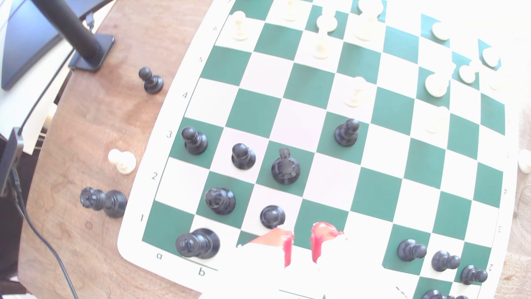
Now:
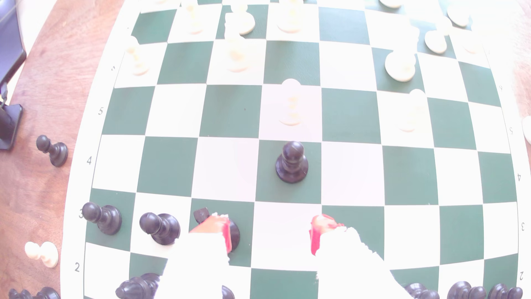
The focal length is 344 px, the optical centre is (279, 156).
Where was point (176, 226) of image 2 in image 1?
[253, 157]
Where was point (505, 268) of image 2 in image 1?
[479, 256]
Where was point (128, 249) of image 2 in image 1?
[208, 167]
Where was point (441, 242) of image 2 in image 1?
[436, 218]
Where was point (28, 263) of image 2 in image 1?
[97, 168]
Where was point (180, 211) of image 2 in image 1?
[258, 147]
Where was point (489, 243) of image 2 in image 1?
[470, 231]
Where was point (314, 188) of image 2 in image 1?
[358, 153]
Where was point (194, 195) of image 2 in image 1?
[271, 138]
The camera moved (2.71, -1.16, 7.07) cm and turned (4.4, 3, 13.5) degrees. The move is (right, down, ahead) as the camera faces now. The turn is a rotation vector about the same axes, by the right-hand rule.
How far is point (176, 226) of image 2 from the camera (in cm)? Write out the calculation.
In image 1: (253, 157)
Lens distortion: too large to triangulate
Estimated depth ~ 17.5 cm
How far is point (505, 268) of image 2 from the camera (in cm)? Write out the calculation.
In image 1: (479, 256)
Lens distortion: too large to triangulate
Estimated depth ~ 16.7 cm
